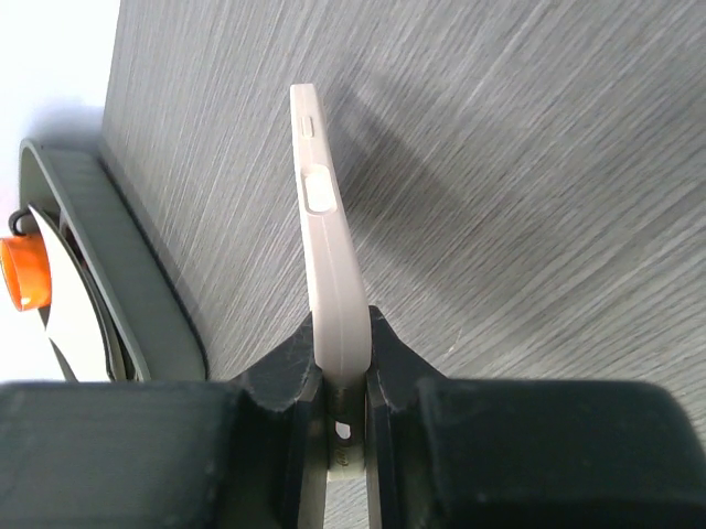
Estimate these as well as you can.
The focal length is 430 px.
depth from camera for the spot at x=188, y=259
approx. 37.3 centimetres
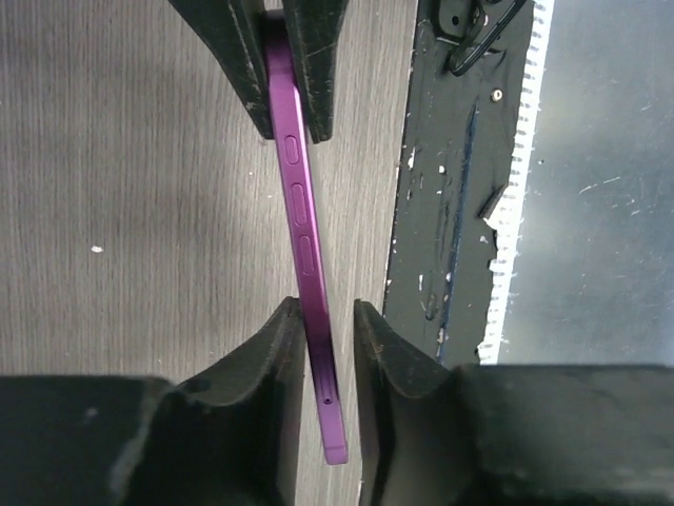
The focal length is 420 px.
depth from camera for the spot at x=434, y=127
approx. 30.6 centimetres
